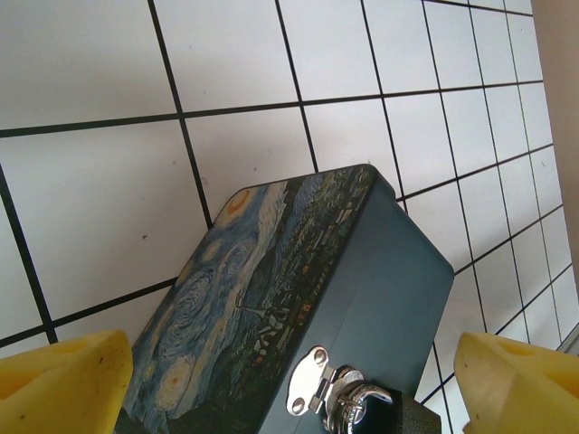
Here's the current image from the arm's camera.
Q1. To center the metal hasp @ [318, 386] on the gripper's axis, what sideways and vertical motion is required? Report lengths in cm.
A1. You'd move 1 cm to the right and 3 cm down.

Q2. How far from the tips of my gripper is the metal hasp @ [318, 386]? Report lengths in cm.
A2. It measures 3 cm.

